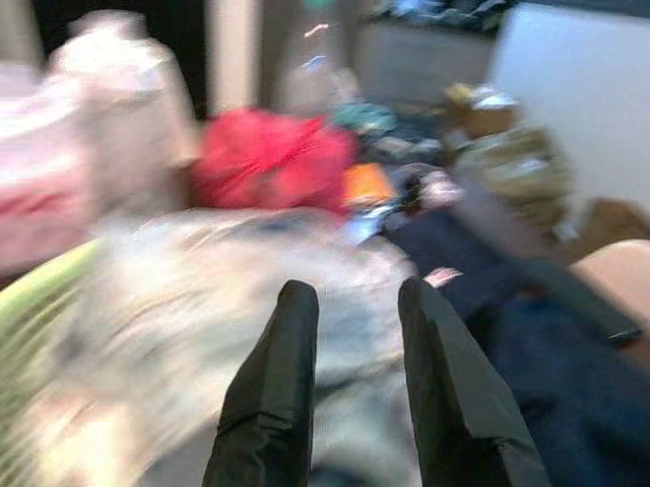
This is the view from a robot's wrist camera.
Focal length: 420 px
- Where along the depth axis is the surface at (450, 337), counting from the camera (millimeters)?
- The surface at (450, 337) is at a depth of 77 millimeters.
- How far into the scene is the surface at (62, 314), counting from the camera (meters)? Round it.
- In camera coordinates, the surface at (62, 314) has a depth of 0.25 meters.
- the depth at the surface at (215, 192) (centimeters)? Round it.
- The surface at (215, 192) has a depth from the camera of 44 centimeters.
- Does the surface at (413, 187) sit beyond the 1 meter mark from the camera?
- No.
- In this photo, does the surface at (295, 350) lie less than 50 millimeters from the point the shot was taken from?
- No.
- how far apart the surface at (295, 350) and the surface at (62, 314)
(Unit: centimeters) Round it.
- From the surface at (295, 350) to the surface at (62, 314) it is 24 centimeters.
